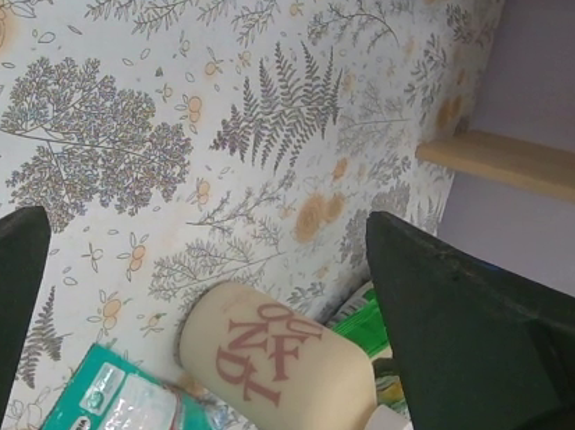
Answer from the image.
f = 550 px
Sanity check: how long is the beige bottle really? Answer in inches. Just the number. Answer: 5.1
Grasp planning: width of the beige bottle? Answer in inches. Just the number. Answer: 2.9
